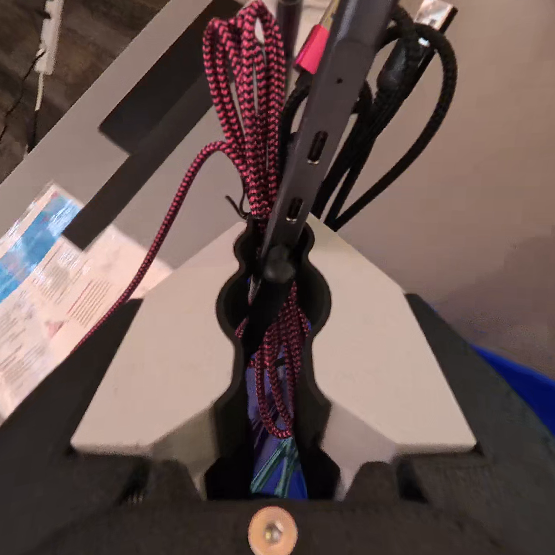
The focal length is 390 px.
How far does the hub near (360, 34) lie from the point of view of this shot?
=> Around 7.0 cm.
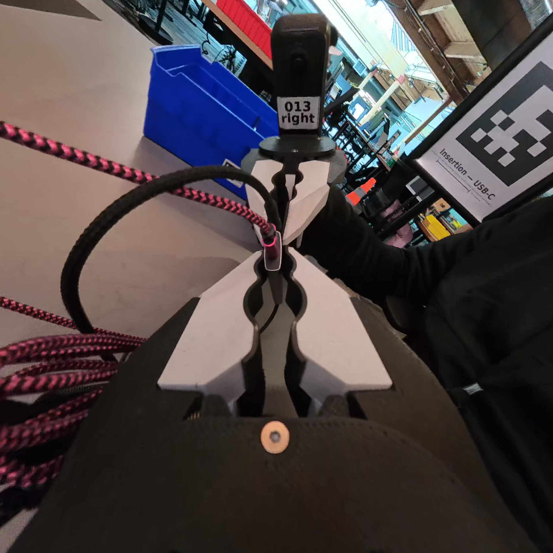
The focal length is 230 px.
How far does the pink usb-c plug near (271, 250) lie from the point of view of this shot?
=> Around 11.9 cm.
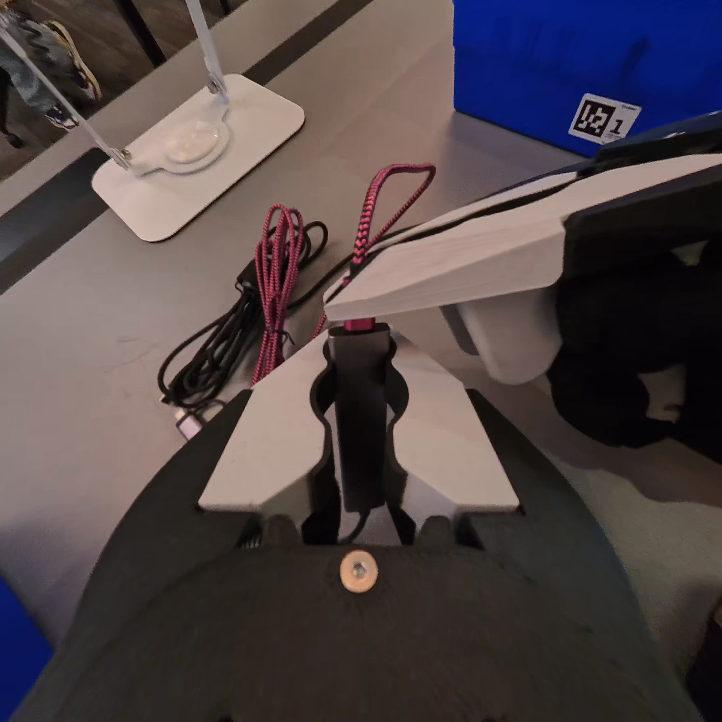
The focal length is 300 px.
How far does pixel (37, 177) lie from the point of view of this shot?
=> Around 38.1 cm.
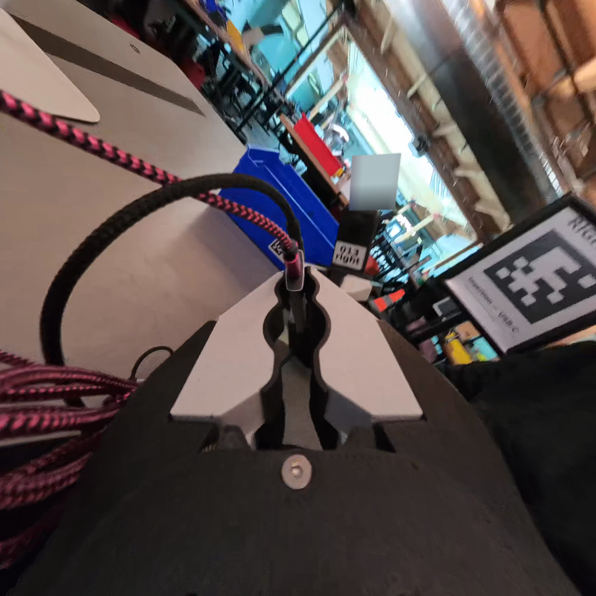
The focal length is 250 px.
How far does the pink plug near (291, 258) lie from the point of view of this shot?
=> Around 10.6 cm.
